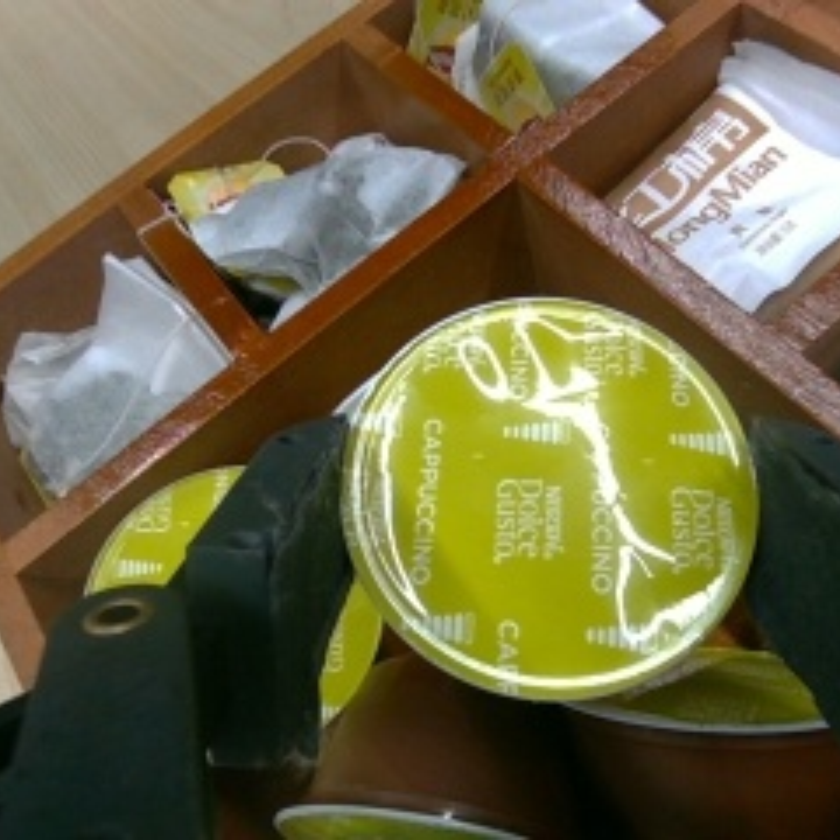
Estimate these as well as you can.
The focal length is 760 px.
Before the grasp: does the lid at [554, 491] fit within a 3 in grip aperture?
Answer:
yes
